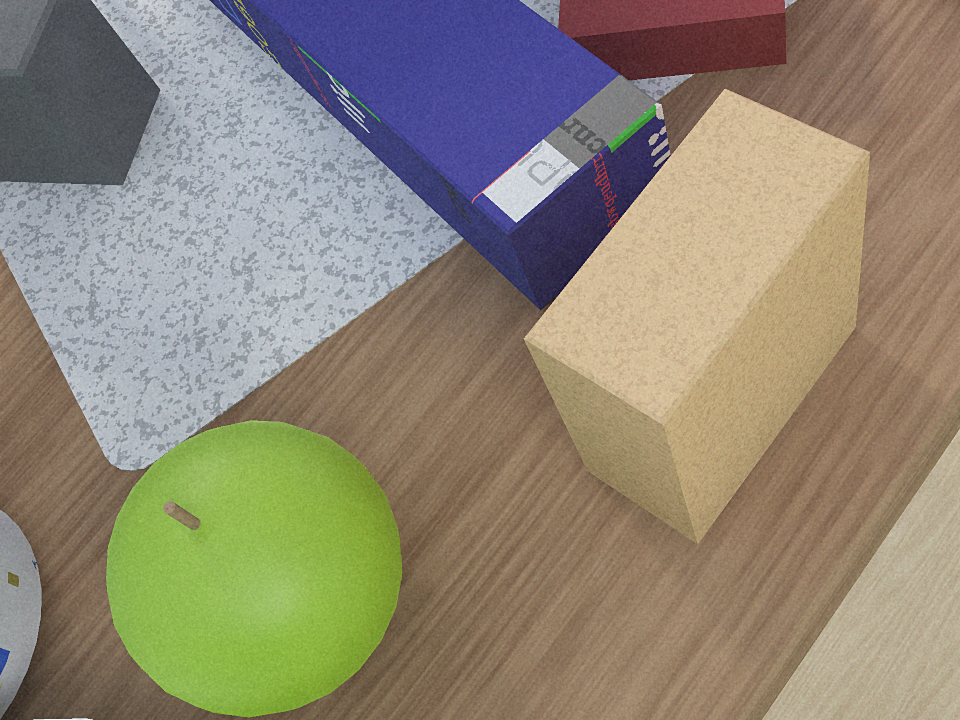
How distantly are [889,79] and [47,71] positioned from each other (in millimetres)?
226

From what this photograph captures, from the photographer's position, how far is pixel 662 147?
0.273m

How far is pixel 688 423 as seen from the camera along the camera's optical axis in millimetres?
200

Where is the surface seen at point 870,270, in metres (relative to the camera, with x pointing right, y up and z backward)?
(0.094, 0.022, -0.269)

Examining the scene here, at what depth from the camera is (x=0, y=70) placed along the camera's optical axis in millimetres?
300

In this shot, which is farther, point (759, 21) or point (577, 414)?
point (759, 21)

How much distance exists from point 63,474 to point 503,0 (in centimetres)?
17.2

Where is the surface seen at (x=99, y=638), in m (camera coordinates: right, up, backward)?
(-0.095, -0.069, -0.279)

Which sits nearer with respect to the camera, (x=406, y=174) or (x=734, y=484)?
(x=734, y=484)

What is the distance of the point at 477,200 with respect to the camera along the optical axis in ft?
0.856

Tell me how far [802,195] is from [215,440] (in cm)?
12.6

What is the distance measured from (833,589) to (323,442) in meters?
0.114

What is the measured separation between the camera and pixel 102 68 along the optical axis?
32.9 cm

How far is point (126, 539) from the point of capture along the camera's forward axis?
8.89 inches

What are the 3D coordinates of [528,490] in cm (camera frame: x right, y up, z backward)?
(1.2, -3.1, -26.7)

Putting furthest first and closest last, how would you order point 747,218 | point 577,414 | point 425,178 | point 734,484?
point 425,178
point 734,484
point 577,414
point 747,218

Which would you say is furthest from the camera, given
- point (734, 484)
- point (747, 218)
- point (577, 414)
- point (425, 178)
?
point (425, 178)

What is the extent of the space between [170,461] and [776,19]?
7.30 inches

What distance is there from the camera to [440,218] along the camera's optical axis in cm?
30.8

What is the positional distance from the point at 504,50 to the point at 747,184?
96 millimetres

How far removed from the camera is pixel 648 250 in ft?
0.673

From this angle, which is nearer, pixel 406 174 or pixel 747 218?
pixel 747 218

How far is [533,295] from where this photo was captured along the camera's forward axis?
28.0cm
